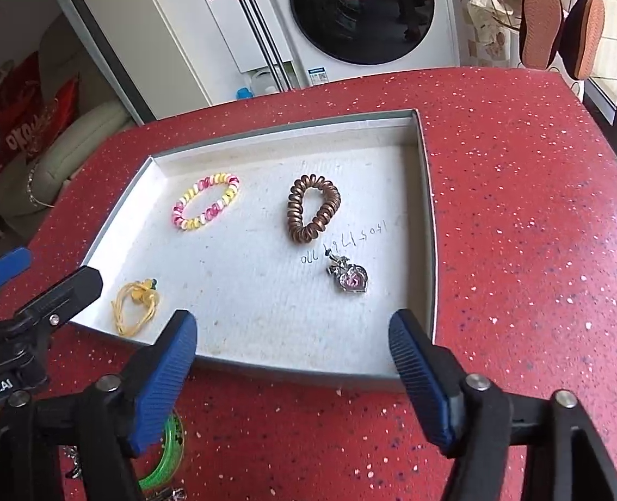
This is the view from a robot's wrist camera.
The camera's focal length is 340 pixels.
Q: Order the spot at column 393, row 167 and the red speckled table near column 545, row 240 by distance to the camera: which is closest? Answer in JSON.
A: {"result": "red speckled table near column 545, row 240"}
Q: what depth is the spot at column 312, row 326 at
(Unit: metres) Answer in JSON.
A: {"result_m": 0.200}
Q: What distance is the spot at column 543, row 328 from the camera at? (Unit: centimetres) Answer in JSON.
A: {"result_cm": 15.5}
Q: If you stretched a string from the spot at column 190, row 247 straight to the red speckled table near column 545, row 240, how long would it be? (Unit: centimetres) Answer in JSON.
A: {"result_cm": 27.6}
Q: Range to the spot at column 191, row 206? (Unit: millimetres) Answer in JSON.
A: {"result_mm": 308}
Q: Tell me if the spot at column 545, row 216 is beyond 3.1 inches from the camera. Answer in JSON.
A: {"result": true}
